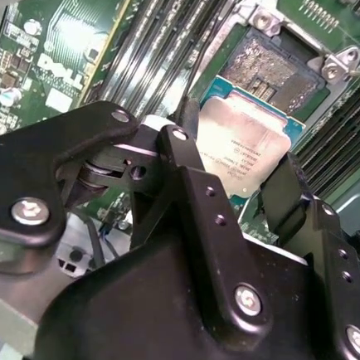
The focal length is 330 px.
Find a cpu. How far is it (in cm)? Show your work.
Pixel: (239, 150)
Edge pixels: (199, 111), (274, 167)
Size in the image = √((274 − 199)² + (167 − 111)²) = 94 px
Real size ≈ 4.4 cm
Depth = focal length × real size / size in the image = 330 × 4.4 / 94 = 15.4 cm
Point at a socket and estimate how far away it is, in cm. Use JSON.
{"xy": [271, 68], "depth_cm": 18.0}
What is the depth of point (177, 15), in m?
0.17
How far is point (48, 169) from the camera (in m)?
0.07
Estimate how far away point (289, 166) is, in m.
0.15
